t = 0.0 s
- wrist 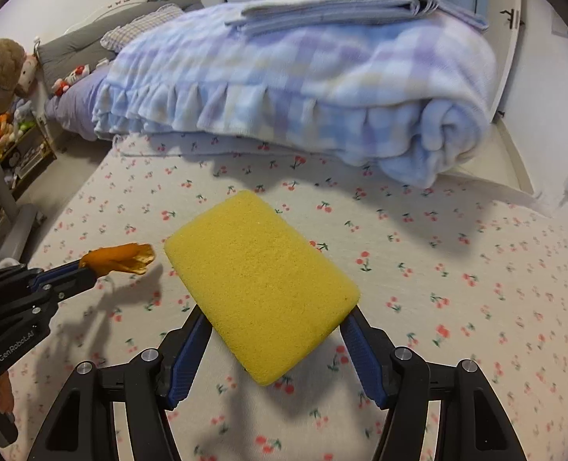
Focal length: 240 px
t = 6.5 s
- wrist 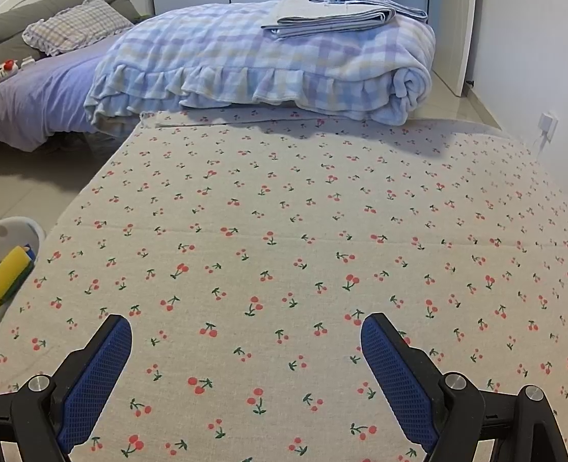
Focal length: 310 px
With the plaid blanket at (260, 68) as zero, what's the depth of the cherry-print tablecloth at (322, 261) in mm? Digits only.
-159
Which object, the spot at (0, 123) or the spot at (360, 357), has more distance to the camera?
spot at (0, 123)
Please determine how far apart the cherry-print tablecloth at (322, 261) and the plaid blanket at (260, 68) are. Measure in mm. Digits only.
331
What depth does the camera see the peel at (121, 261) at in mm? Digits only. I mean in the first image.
154
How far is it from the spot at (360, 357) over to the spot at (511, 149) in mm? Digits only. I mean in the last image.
554
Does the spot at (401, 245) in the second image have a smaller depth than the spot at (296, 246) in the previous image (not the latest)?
Nope
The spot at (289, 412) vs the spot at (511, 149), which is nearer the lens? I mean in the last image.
spot at (289, 412)
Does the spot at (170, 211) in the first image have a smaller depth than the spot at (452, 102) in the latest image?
Yep
